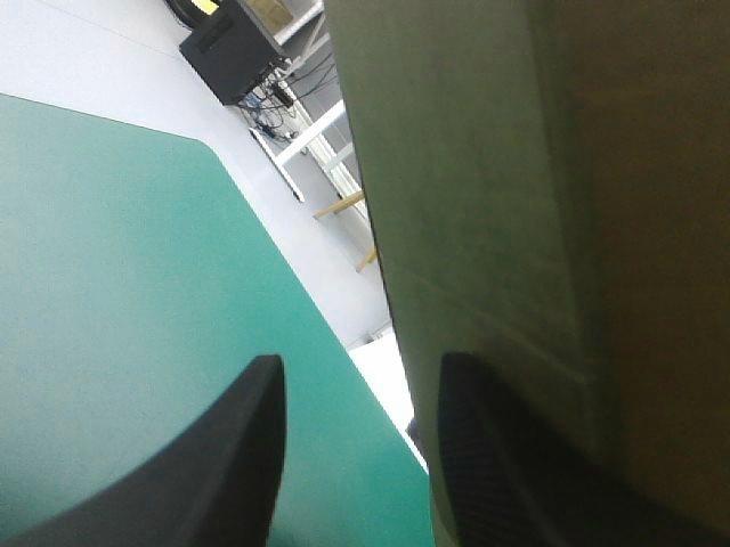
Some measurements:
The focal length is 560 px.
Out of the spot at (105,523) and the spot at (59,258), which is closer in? The spot at (105,523)
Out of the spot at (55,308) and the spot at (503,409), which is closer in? The spot at (503,409)
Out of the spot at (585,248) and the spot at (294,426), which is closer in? The spot at (585,248)
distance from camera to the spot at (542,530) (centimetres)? 6.1 centimetres
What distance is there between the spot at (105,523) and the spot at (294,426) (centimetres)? 55.5 centimetres
